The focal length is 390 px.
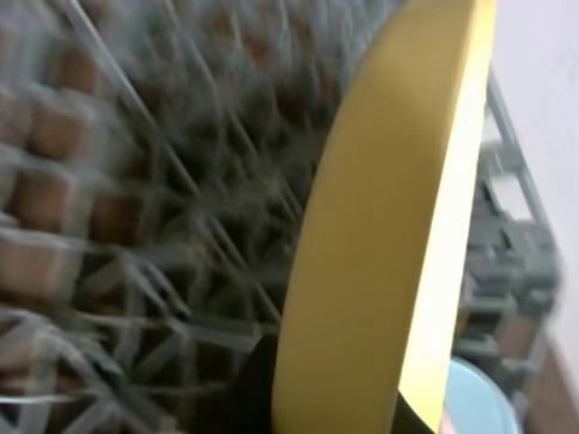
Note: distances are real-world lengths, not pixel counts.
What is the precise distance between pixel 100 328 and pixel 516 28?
0.487 m

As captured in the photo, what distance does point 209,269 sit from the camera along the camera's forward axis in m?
0.256

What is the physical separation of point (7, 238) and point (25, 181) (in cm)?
3.1

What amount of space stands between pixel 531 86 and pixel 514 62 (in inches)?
1.34

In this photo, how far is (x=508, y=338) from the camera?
14.40 inches

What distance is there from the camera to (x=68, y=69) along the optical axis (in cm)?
22.4

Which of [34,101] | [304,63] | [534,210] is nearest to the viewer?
[34,101]

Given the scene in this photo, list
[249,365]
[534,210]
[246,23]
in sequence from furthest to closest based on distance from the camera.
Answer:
[534,210], [246,23], [249,365]

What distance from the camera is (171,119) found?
25.3 centimetres

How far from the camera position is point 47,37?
217mm

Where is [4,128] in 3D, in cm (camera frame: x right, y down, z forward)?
(-14.7, -4.6, 20.4)

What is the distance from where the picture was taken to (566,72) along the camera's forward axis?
0.411 meters

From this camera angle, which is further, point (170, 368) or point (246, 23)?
point (246, 23)

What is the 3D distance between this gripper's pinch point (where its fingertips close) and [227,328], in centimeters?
17.2

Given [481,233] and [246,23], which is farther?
[481,233]

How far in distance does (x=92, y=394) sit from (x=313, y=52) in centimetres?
29.3

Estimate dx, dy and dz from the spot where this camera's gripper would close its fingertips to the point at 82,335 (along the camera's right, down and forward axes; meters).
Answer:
(-0.112, 0.029, 0.115)

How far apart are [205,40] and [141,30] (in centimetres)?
4.4

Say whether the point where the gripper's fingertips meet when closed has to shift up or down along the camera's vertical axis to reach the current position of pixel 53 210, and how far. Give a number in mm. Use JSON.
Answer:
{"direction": "up", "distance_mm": 38}

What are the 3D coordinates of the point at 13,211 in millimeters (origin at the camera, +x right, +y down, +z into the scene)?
(-143, -3, 205)

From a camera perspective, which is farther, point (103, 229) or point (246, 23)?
point (246, 23)

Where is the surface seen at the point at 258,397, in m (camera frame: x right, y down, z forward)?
(-0.006, 0.033, 0.071)

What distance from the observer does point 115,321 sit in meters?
0.220

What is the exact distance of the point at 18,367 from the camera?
193 mm

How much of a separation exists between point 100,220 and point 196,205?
0.057 m

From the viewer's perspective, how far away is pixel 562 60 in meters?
0.408

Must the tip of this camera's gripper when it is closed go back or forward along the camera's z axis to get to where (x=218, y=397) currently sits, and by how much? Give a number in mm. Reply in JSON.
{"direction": "back", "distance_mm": 31}
